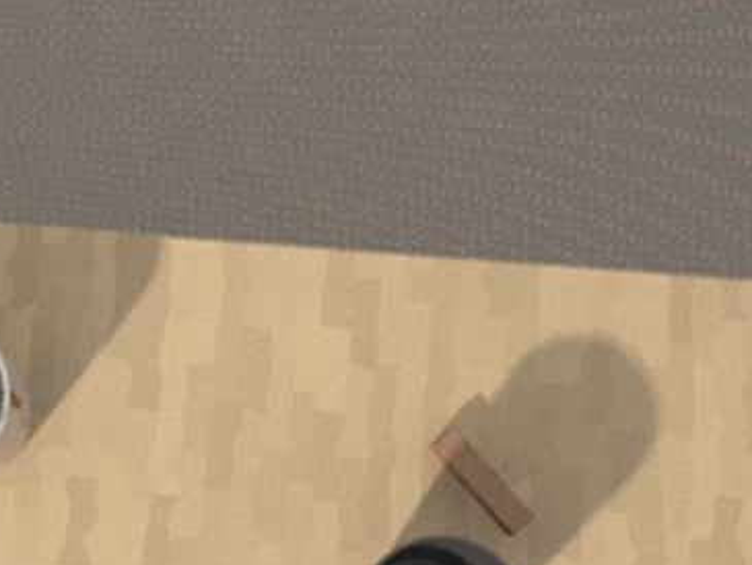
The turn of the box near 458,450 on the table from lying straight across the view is 48°.
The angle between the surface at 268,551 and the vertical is 90°.
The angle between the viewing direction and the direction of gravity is 12°.
